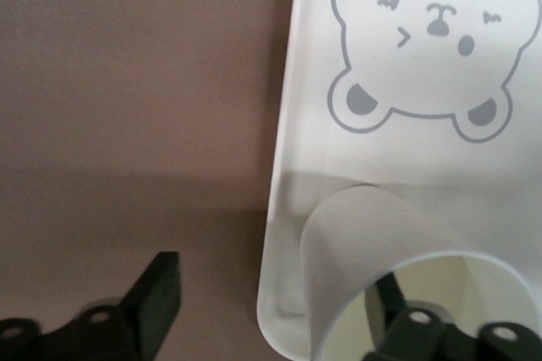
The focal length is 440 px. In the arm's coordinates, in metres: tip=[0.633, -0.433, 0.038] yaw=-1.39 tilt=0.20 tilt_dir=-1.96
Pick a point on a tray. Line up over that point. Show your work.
Tray: at (470, 66)
Going straight down, the gripper lands at: (262, 242)
Offset right in the image: about 0.102 m
Offset up in the image: about 0.077 m
Image right, in the arm's axes = (cos(yaw), sin(yaw)) = (cos(-1.39), sin(-1.39)) = (0.180, -0.984)
Image up, in the arm's axes = (-sin(yaw), cos(yaw)) = (0.984, 0.180)
Move = offset right * image right + offset up * image up = 0.102 * (0.180, -0.984) + 0.077 * (0.984, 0.180) = (0.094, -0.087) m
Goal = tip + move = (0.633, -0.433) + (0.094, -0.087) = (0.727, -0.520) m
Distance to move = sqrt(0.094^2 + (-0.087)^2) = 0.128 m
Already lined up (within 0.02 m)? 0.128 >= 0.02, so no
